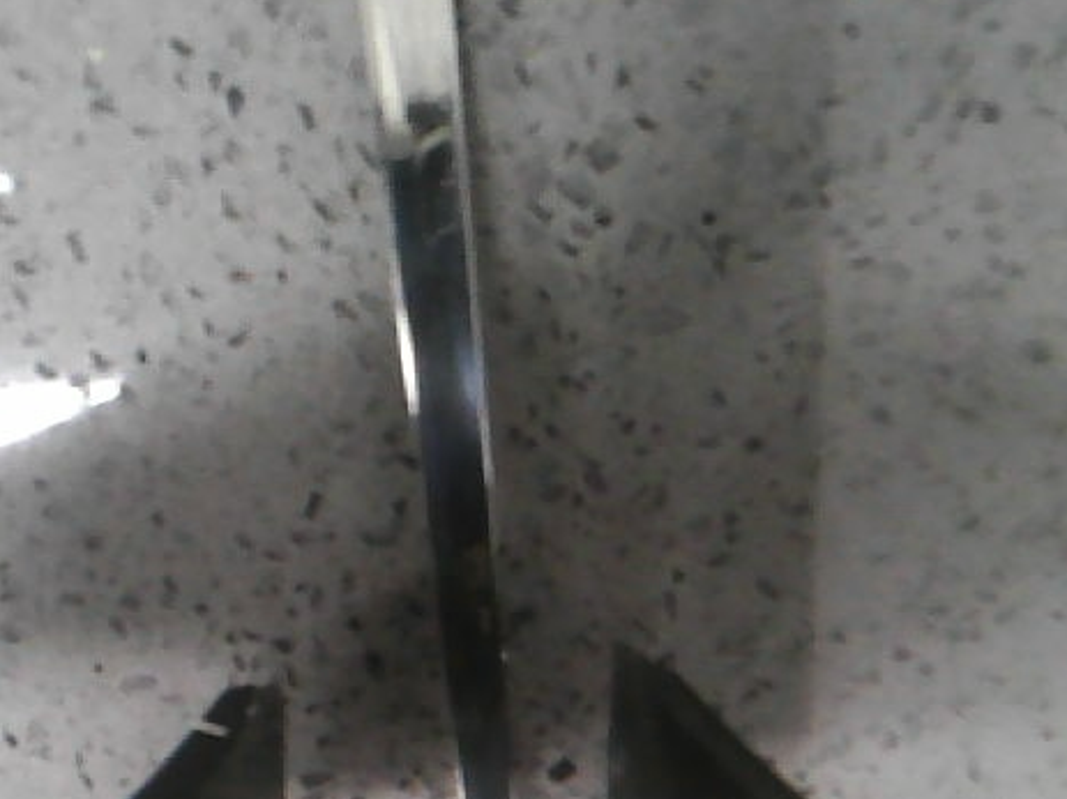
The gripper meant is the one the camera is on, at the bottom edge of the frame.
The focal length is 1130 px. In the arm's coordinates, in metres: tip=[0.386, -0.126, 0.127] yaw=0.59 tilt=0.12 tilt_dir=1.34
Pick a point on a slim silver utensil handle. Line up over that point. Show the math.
Slim silver utensil handle: pixel (445, 440)
Where the gripper would land: (447, 691)
Offset right in the image ~ 0.001 m
Offset up in the image ~ 0.031 m
Image right, in the arm's axes = (cos(yaw), sin(yaw)) = (cos(0.59), sin(0.59)) = (0.831, 0.556)
Image up, in the arm's axes = (-sin(yaw), cos(yaw)) = (-0.556, 0.831)
Move = offset right * image right + offset up * image up = 0.001 * (0.831, 0.556) + 0.031 * (-0.556, 0.831) = (-0.016, 0.026) m
New position = tip + move = (0.386, -0.126) + (-0.016, 0.026) = (0.370, -0.100) m
Distance to move = sqrt((-0.016)**2 + 0.026**2) = 0.031 m
Lined up already (within 0.02 m)? 0.031 >= 0.02, so no
